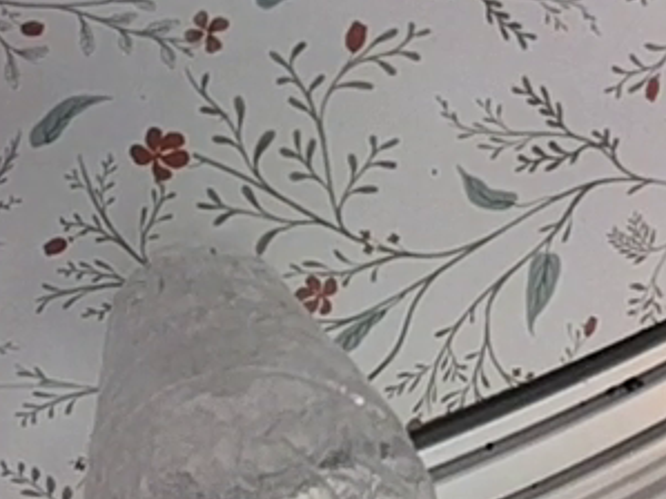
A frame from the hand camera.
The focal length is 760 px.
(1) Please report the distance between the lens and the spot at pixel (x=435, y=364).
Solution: 29.8 centimeters.
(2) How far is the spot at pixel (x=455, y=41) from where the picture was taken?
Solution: 27.8 centimeters.
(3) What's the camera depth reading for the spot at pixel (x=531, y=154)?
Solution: 29.3 centimeters.
